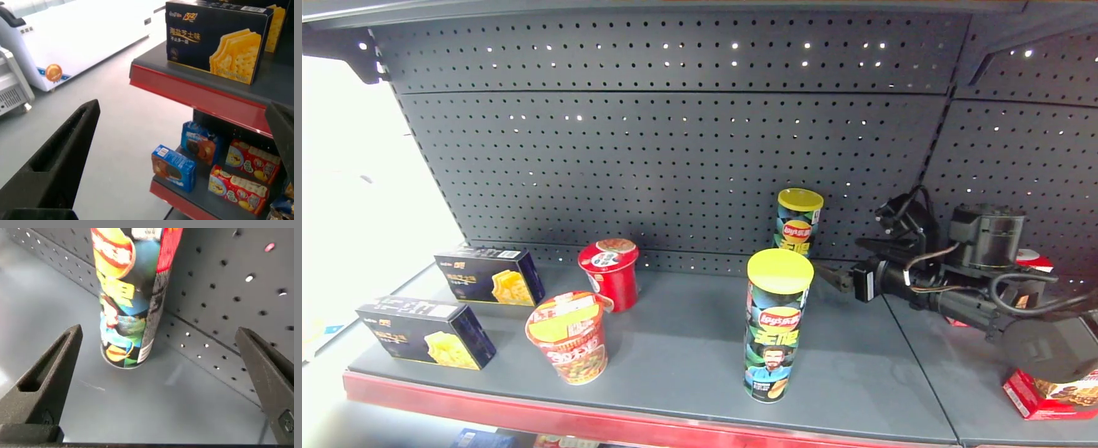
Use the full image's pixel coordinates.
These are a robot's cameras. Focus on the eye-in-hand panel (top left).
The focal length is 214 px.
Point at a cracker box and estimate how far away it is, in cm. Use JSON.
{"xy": [218, 39], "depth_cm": 30.9}
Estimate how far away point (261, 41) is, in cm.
27.7
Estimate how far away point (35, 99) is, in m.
1.739
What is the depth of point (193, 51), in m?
0.345
